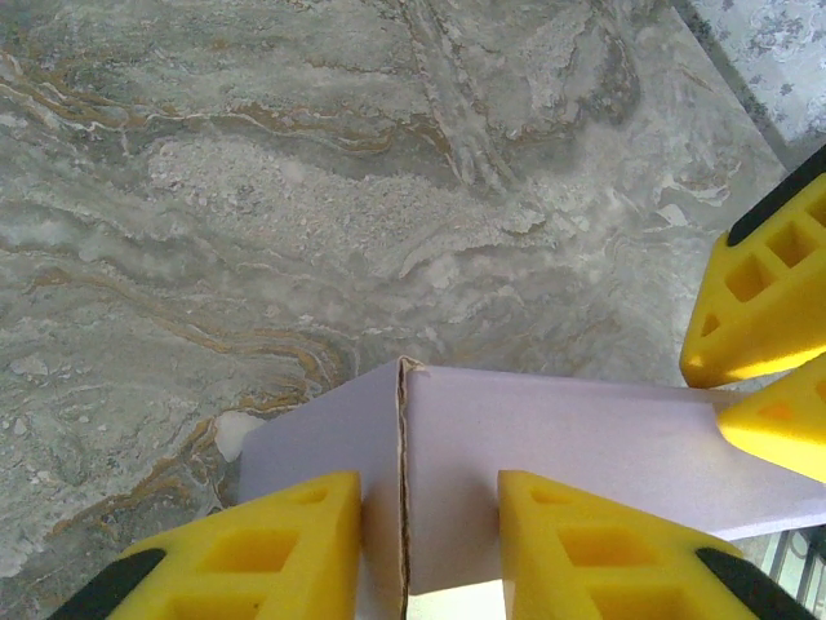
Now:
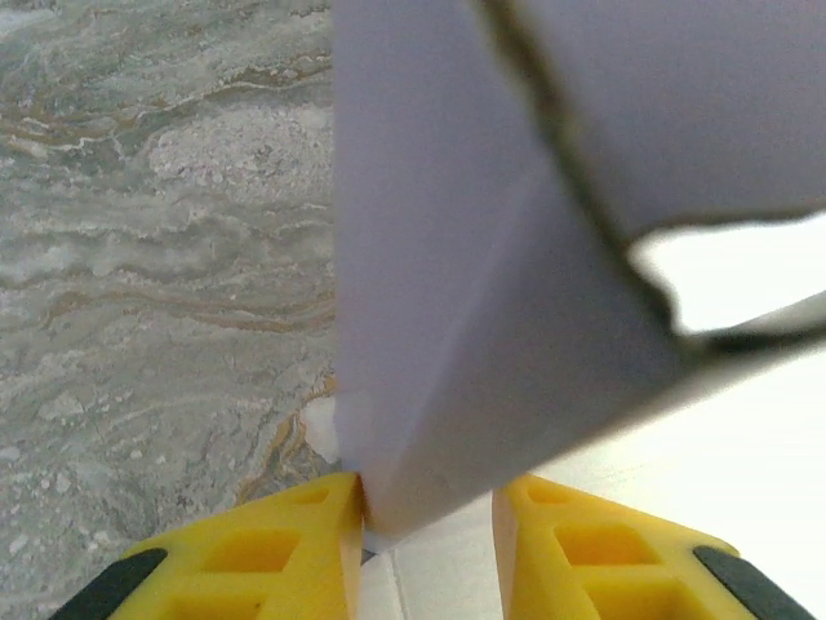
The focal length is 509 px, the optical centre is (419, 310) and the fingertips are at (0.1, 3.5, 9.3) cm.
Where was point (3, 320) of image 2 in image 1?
out of view
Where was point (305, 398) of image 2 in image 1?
[222, 408]
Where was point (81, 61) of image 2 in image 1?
[109, 39]
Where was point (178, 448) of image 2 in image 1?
[118, 422]
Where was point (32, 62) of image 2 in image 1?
[62, 23]
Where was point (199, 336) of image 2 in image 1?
[154, 337]
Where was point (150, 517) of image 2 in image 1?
[84, 469]
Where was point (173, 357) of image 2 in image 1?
[130, 348]
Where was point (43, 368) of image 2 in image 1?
[20, 328]
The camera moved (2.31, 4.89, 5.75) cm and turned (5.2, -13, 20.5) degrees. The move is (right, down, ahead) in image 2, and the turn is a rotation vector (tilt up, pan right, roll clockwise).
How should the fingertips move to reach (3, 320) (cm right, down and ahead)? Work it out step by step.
Same point in image 1: out of view, so can't triangulate
Depth by eye ~ 15.1 cm
Right of the camera ~ -12.6 cm
Down from the camera ~ 0.3 cm
From the fingertips = (right, down, depth) - fingertips = (-12.6, 0.3, 15.1) - (0.1, 3.5, 9.3) = (-12.7, -3.2, 5.8) cm
Would the fingertips close on that exact spot? no
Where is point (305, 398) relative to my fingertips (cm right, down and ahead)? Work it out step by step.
Same point in image 1: (222, 408)
Lens distortion: small
Without the rotation = (222, 408) rotated by (-5.2, 13, -20.5) degrees = (393, 492)
Disparity in y = 492 - 398 = 94 px
Pixels from centre = 492 - 310 = 182 px
Depth = (focal length * move down - pixels from centre * move ahead) / disparity = (509 * 4.89 - 182 * 5.75) / 94 = (2489.01 - 1046.5) / 94 = 1442.51 / 94 = 15.3 cm
Right of the camera = (x - centre x) * depth / focal length = (305 - 419) * 15.3 / 509 = -3.4 cm
Down from the camera = (y - centre y) * depth / focal length = (398 - 310) * 15.3 / 509 = 2.6 cm
From the fingertips = (right, down, depth) - fingertips = (-3.4, 2.6, 15.3) - (0.1, 3.5, 9.3) = (-3.5, -0.9, 6.0) cm
Would the fingertips close on that exact spot? no
